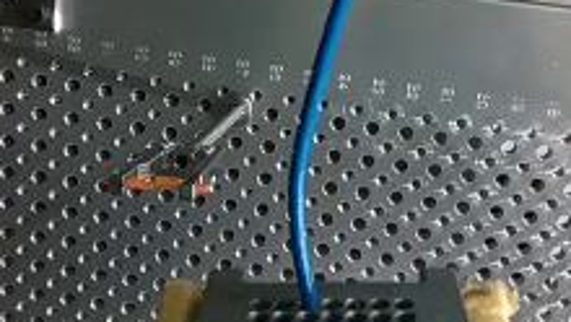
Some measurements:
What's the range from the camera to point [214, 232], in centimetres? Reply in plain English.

The depth of point [214, 232] is 48.7cm.

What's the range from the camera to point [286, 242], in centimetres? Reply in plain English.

The depth of point [286, 242] is 48.7cm.

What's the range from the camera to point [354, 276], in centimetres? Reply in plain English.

The depth of point [354, 276] is 48.3cm.

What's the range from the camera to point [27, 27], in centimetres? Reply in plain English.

The depth of point [27, 27] is 46.6cm.

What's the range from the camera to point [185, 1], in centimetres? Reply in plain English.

The depth of point [185, 1] is 45.3cm.

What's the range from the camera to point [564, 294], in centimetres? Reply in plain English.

The depth of point [564, 294] is 46.5cm.

